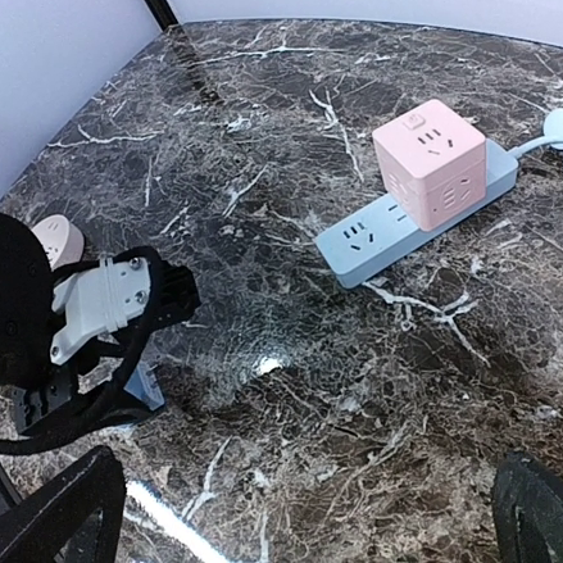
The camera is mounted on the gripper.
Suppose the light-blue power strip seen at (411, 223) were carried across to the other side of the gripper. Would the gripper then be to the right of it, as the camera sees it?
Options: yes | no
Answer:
yes
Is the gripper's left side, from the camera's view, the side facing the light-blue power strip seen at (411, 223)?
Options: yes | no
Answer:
no
